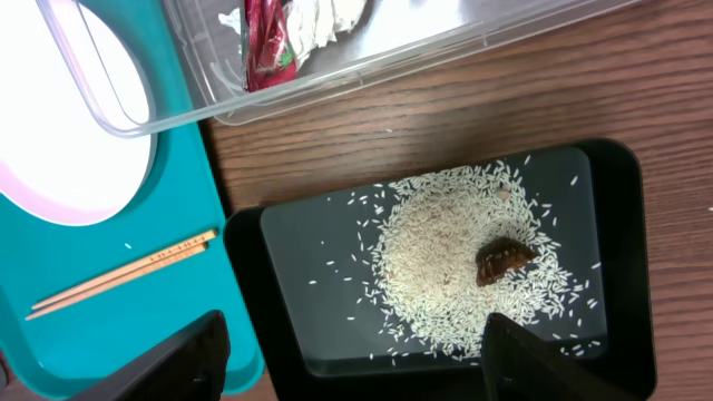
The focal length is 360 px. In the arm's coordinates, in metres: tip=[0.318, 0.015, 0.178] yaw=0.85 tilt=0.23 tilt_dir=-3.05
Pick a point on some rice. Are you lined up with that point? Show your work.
Rice: at (451, 215)
Going straight down, the gripper lands at: (397, 181)
Error right in the image ≈ 0.041 m
Error up in the image ≈ -0.024 m
Image right, in the arm's axes = (cos(yaw), sin(yaw)) = (cos(0.85), sin(0.85)) = (0.660, 0.751)
Image up, in the arm's axes = (-sin(yaw), cos(yaw)) = (-0.751, 0.660)
Move = error right * image right + error up * image up = 0.041 * (0.660, 0.751) + (-0.024) * (-0.751, 0.660) = (0.045, 0.015) m
New position = tip + move = (0.318, 0.015) + (0.045, 0.015) = (0.363, 0.030) m
Distance to move = sqrt(0.045^2 + 0.015^2) = 0.047 m
Lined up (within 0.02 m)? 0.047 >= 0.02, so no
